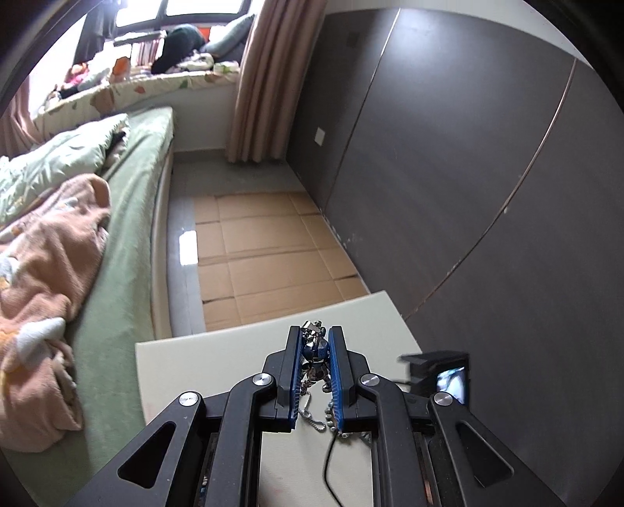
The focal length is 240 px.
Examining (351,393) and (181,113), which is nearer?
(351,393)

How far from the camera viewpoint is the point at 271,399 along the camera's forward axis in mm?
76

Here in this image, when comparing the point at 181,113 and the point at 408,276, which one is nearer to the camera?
the point at 408,276

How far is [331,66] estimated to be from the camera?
97.6 cm

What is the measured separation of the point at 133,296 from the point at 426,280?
82.8 cm

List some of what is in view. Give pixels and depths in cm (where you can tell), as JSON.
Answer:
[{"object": "dark wardrobe", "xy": [468, 176], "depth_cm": 54.9}, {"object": "peach blanket", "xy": [51, 281]}, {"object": "thin black cable", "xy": [327, 460]}, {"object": "table", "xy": [218, 363], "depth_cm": 29.6}, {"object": "silver pendant", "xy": [315, 351], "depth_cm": 11.1}, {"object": "bed", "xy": [129, 234], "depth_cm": 39.6}]

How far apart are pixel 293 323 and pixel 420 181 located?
2.138ft

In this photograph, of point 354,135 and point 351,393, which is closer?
point 351,393

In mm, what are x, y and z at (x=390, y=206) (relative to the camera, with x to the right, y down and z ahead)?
(298, -246, 869)

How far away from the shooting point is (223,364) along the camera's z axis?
0.974 ft

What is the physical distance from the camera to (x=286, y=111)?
1.309 metres

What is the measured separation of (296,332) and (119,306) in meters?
0.360

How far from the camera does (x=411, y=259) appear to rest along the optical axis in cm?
81.6

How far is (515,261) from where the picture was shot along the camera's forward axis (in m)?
0.463

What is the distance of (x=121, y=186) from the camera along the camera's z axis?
1.539ft

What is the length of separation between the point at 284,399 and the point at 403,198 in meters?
0.858

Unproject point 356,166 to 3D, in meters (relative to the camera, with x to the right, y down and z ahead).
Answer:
(0.196, -0.471, 1.000)

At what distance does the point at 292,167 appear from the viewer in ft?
5.292
